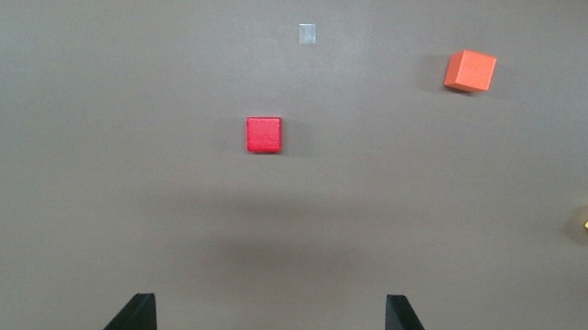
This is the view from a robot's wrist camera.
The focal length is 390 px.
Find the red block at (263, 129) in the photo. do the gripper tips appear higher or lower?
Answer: lower
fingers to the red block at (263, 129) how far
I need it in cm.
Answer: approximately 41.2 cm
